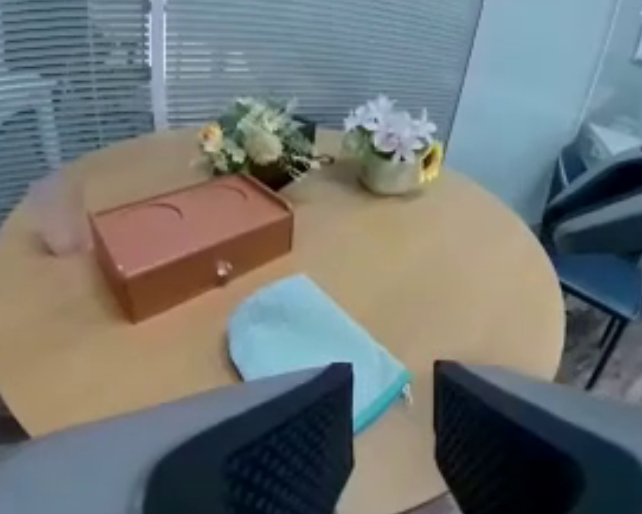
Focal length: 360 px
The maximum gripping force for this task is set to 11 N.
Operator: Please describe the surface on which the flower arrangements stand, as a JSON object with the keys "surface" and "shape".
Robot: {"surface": "table", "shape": "round"}
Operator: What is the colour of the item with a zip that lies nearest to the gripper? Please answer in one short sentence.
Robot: The item is light blue.
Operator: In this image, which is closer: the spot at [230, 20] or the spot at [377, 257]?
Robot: the spot at [377, 257]
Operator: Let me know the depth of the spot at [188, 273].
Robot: 45.1 cm
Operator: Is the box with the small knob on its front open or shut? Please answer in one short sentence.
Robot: The box is shut.
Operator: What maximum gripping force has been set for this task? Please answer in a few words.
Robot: 11 N
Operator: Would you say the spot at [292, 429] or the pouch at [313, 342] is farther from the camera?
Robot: the pouch at [313, 342]
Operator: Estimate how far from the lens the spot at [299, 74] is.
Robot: 103.6 cm
